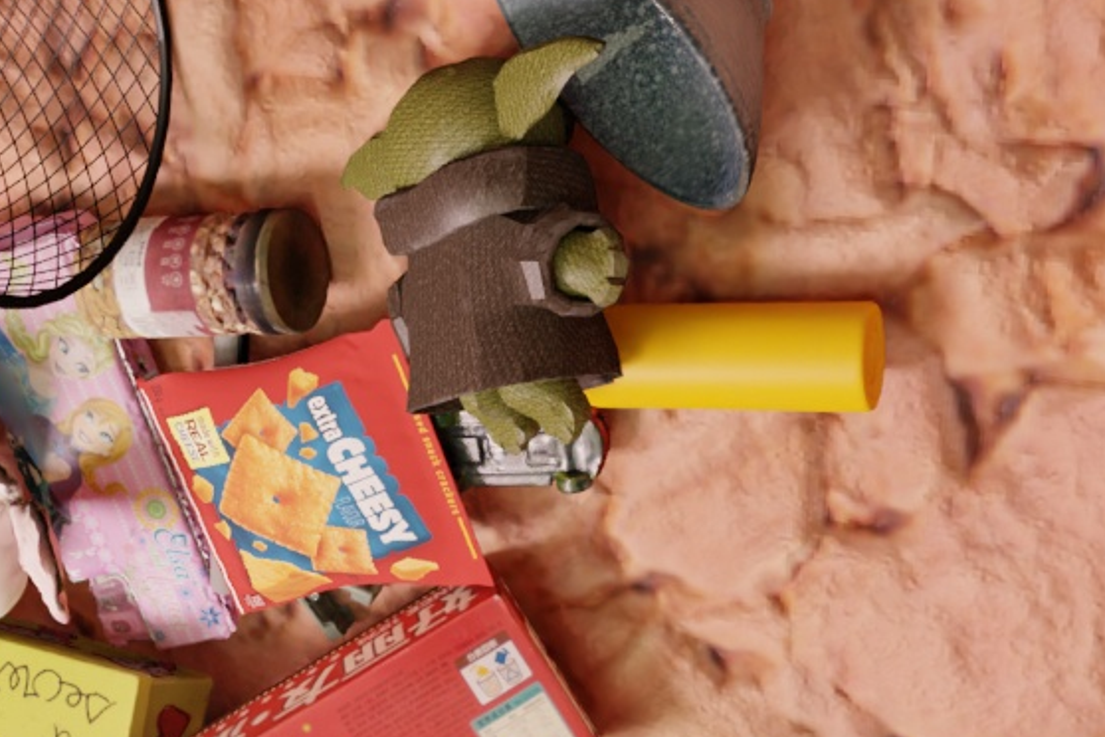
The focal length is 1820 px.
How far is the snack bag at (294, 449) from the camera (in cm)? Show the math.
Endpoints: (383, 321), (485, 585)
True span ≈ 13.0 cm
Apparent span = √((485 − 383)² + (585 − 321)²) = 283 px
Depth = focal length × true span / apparent span = 1820 × 13.0 / 283 = 83.6 cm
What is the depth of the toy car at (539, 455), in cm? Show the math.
Endpoints: (436, 436), (607, 448)
True span ≈ 7.5 cm
Apparent span = √((607 − 436)² + (448 − 436)²) = 171 px
Depth = focal length × true span / apparent span = 1820 × 7.5 / 171 = 79.8 cm
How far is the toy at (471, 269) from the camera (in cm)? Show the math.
Endpoints: (518, 51), (516, 452)
True span ≈ 15.7 cm
Apparent span = √((518 − 516)² + (452 − 51)²) = 401 px
Depth = focal length × true span / apparent span = 1820 × 15.7 / 401 = 71.3 cm
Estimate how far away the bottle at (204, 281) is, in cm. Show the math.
Endpoints: (78, 292), (330, 284)
True span ≈ 11.4 cm
Apparent span = √((330 − 78)² + (292 − 284)²) = 252 px
Depth = focal length × true span / apparent span = 1820 × 11.4 / 252 = 82.3 cm
